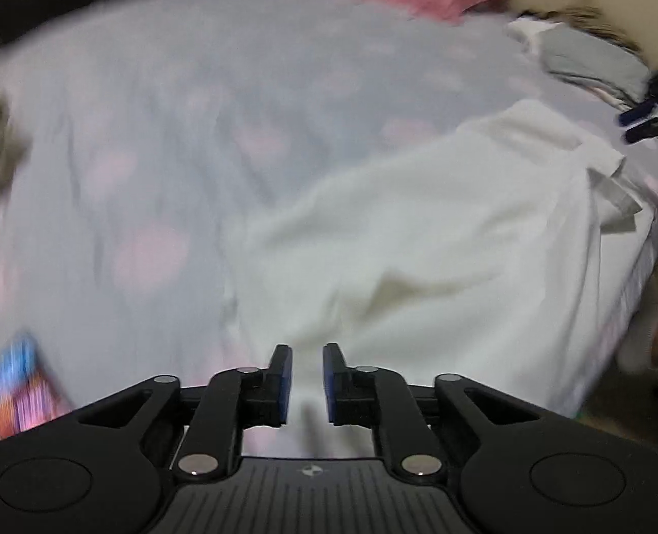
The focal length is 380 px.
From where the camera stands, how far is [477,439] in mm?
67

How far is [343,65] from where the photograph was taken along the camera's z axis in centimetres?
55.2

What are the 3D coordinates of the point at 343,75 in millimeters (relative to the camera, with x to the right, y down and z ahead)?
(25, -292, 527)

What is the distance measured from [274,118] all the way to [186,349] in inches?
12.15

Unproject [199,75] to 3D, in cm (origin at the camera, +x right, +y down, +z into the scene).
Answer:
(-20.8, -31.4, 53.8)

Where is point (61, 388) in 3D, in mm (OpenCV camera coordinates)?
(-204, 95, 229)

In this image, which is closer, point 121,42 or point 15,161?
point 15,161

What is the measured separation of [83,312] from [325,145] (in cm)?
29.9

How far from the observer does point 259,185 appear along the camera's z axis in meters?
0.362

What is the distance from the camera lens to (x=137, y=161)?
0.390 metres

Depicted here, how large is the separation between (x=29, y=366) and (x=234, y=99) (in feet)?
1.365

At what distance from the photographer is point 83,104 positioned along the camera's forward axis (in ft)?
1.636

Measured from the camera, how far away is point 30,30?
1.375 m

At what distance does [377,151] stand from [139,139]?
0.968ft

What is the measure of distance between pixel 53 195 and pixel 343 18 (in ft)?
2.324

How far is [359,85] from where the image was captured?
1.667 ft

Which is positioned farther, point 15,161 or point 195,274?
point 15,161

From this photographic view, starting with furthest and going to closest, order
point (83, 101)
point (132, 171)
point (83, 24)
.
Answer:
point (83, 24) → point (83, 101) → point (132, 171)

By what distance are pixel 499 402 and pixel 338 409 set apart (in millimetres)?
43

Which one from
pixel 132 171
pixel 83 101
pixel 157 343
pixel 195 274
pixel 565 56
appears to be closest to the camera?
pixel 157 343

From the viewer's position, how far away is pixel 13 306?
265 millimetres

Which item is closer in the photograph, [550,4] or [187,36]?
[187,36]

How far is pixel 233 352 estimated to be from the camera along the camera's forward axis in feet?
0.837
